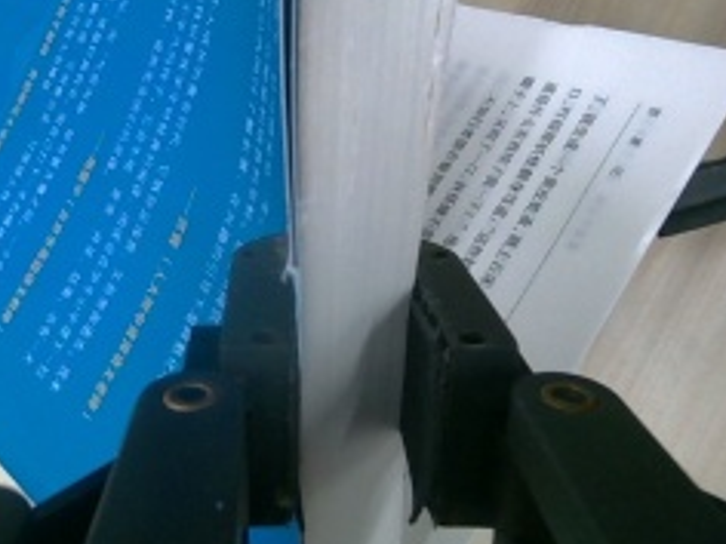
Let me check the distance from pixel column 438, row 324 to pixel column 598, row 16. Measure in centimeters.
Estimated: 24.3 cm.
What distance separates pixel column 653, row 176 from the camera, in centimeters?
15.8 cm.
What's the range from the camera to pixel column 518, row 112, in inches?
Depth: 6.9 in.
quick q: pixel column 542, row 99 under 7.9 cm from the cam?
No.
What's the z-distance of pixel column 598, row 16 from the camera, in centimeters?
It's 28.2 cm away.
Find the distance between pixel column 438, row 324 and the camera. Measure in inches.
I'd say 3.3 in.
